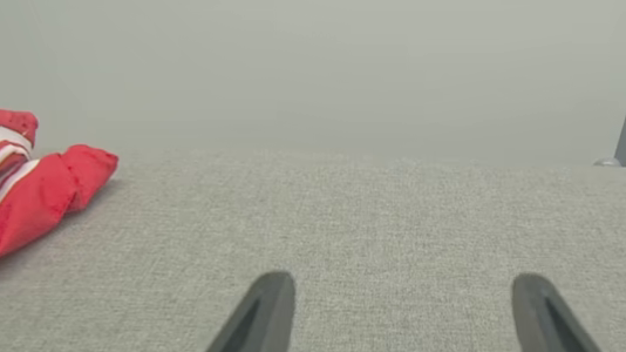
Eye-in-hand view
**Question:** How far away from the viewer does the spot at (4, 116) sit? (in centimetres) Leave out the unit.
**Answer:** 37.2

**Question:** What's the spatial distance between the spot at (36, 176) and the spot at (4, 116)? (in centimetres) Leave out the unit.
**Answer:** 6.3

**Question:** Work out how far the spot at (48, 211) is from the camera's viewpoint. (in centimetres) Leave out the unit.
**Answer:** 31.9

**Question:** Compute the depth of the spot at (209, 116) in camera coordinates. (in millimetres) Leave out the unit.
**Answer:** 739

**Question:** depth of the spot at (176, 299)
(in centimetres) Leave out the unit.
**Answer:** 26.3

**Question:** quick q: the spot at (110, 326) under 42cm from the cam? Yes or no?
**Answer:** Yes

